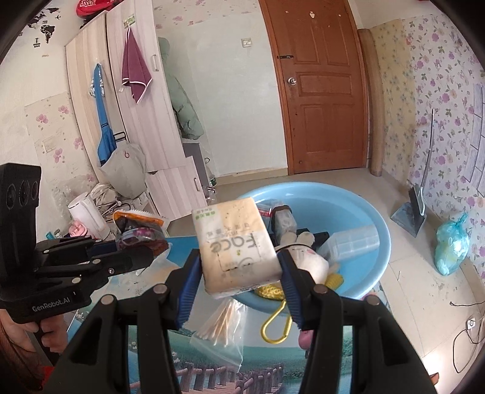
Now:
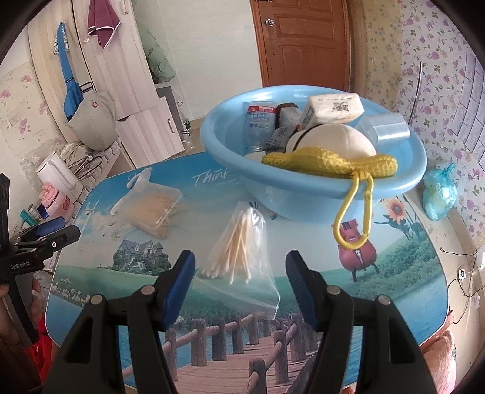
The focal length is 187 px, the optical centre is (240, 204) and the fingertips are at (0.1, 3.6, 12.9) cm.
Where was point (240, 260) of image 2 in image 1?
[223, 332]
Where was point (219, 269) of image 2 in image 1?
[208, 335]
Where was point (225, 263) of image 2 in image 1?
[213, 332]
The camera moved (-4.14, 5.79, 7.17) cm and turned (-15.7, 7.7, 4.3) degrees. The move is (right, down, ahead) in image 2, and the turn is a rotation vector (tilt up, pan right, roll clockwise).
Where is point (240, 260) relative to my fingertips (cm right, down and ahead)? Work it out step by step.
Same point in image 1: (223, 332)
Lens distortion: significant, but it mostly cancels in the depth
Without the rotation = (223, 332) rotated by (15.7, -7.7, -4.3) degrees = (208, 270)
Parallax in x = 208 − 240 = -32 px
Pixels from centre = 208 − 240 = -32 px
Depth = (focal length × move right − pixels from centre × move ahead) / parallax = (187 × (-4.14) − (-32) × 7.17) / (-32) = (-774.18 − (-229.44)) / (-32) = -544.74 / (-32) = 17.0 cm
Right of the camera ≈ 0.1 cm
Down from the camera ≈ 5.3 cm
Offset = (right, down, depth) − fingertips = (0.1, 5.3, 17.0) − (0.1, 3.6, 12.9) = (0.0, 1.7, 4.1) cm
If I closed now, would that point be between the fingertips? no
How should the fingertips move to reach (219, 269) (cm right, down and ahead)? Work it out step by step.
Same point in image 1: (208, 335)
Lens distortion: too large to triangulate
Depth ≈ 16.8 cm
Right of the camera ≈ -1.9 cm
Down from the camera ≈ 6.1 cm
Offset = (right, down, depth) − fingertips = (-1.9, 6.1, 16.8) − (0.1, 3.6, 12.9) = (-2.0, 2.5, 3.9) cm
If I closed now, would that point be between the fingertips? no
